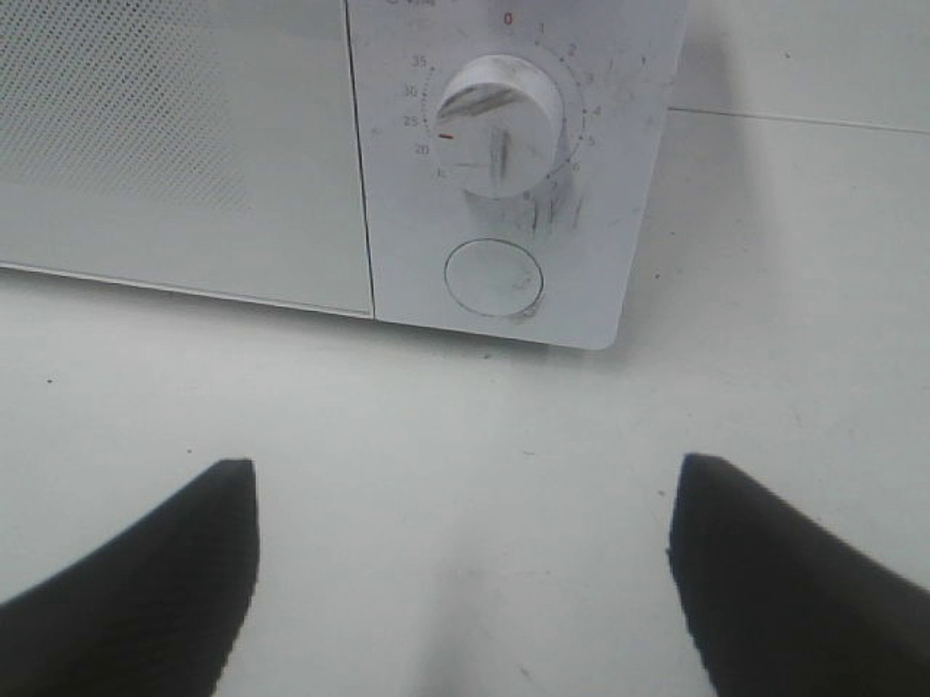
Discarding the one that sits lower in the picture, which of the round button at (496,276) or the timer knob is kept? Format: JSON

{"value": "the timer knob"}

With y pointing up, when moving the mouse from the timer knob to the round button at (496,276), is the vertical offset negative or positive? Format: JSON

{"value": "negative"}

